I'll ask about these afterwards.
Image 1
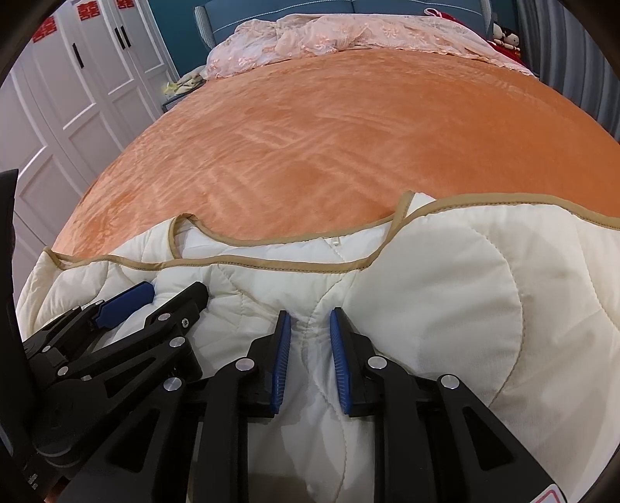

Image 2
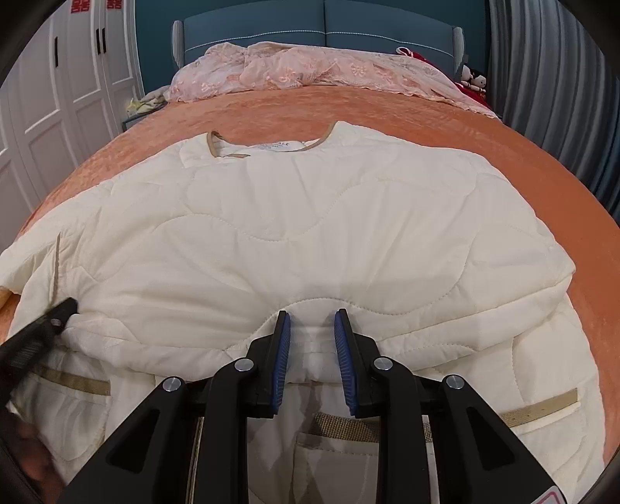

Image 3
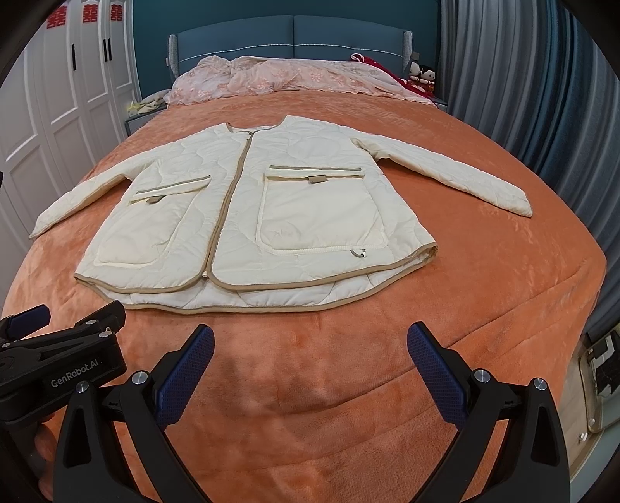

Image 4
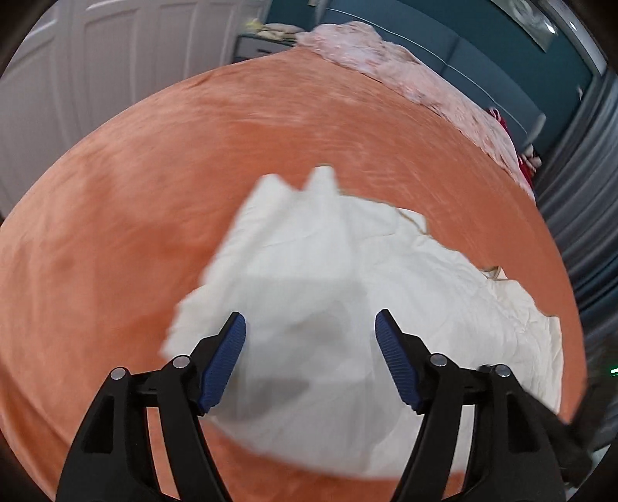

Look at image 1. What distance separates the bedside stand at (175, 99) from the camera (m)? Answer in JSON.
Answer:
{"value_m": 1.172}
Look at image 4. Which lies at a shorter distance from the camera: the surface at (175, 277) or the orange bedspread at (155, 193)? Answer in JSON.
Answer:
{"value": "surface at (175, 277)"}
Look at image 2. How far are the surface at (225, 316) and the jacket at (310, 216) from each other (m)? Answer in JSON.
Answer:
{"value_m": 0.080}
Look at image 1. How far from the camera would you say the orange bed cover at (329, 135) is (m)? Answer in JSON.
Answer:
{"value_m": 0.228}
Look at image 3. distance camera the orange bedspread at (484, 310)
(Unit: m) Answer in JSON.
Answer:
{"value_m": 0.222}
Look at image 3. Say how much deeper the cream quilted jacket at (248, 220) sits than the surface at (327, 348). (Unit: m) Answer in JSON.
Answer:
{"value_m": 0.081}
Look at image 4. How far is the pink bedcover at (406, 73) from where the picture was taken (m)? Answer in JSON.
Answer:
{"value_m": 0.908}
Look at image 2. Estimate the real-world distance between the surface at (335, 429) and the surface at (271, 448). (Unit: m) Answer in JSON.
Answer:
{"value_m": 0.029}
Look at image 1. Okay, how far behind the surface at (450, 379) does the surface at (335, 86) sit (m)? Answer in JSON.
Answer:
{"value_m": 0.286}
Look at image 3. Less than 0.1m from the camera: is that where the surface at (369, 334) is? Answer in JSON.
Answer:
{"value": false}
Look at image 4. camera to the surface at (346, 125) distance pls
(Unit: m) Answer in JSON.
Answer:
{"value_m": 0.436}
